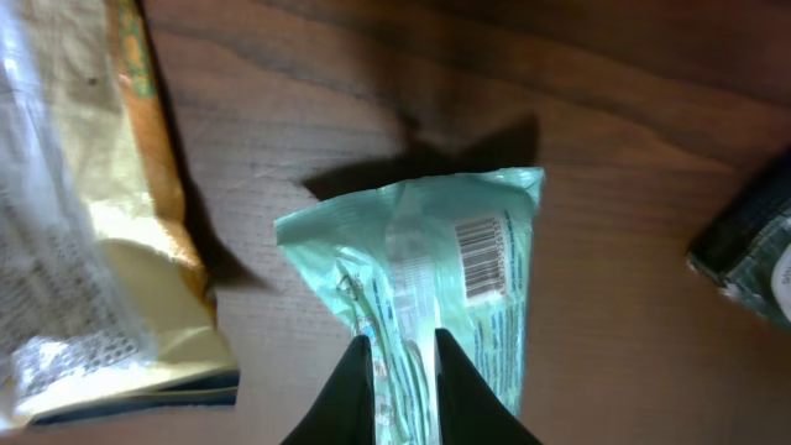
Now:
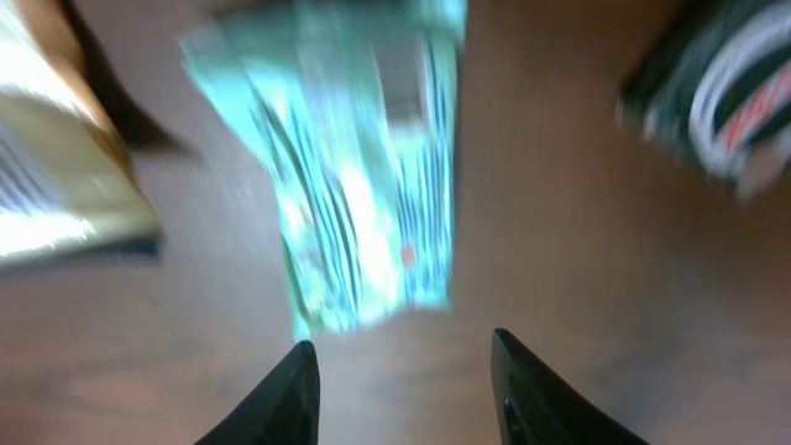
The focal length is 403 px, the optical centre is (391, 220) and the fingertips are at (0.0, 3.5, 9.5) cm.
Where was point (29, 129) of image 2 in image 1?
[135, 280]
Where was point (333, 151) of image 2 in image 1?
[412, 320]
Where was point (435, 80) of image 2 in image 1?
[513, 253]
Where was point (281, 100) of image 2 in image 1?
[364, 273]
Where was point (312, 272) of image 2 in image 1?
[384, 425]
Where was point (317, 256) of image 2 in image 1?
[390, 410]
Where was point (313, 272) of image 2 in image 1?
[385, 425]
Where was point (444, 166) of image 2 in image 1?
[520, 322]
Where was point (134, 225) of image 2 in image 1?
[216, 368]
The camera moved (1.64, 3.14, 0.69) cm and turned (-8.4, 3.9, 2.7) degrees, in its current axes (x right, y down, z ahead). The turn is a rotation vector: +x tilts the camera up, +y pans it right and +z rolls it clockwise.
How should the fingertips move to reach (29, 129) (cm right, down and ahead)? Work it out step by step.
Match in image 1: (135, 280)
Lens distortion: small
Corrected for the turn = (135, 280) rotated by (8.4, -3.9, -2.7) degrees = (100, 235)
Disparity in y = 235 - 129 = 106 px
Pixels from centre = 235 - 220 = 15 px
Depth = (focal length * move down - pixels from centre * move ahead) / disparity = (403 * 3.14 - 15 * 0.69) / 106 = (1265.42 - 10.35) / 106 = 1255.07 / 106 = 11.8 cm
Right of the camera: about -10.8 cm
Down from the camera: about -2.7 cm
Offset = (right, down, depth) - fingertips = (-10.8, -2.7, 11.8) - (0.0, 3.5, 9.5) = (-10.8, -6.2, 2.3) cm
Between the fingers? no
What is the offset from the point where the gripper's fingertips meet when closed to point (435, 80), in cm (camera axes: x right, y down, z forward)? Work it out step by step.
Match in image 1: (513, 253)
Lens distortion: small
Corrected for the turn = (513, 253) rotated by (8.4, -3.9, -2.7) degrees = (484, 189)
Disparity in y = 189 - 80 = 109 px
Pixels from centre = 189 - 220 = -31 px
Depth = (focal length * move down - pixels from centre * move ahead) / disparity = (403 * 3.14 - (-31) * 0.69) / 109 = (1265.42 - (-21.39)) / 109 = 1286.81 / 109 = 11.8 cm
Right of the camera = (x - centre x) * depth / focal length = (435 - 391) * 11.8 / 403 = 1.3 cm
Down from the camera = (y - centre y) * depth / focal length = (80 - 220) * 11.8 / 403 = -4.1 cm
Offset = (right, down, depth) - fingertips = (1.3, -4.1, 11.8) - (0.0, 3.5, 9.5) = (1.3, -7.6, 2.3) cm
Between the fingers? no
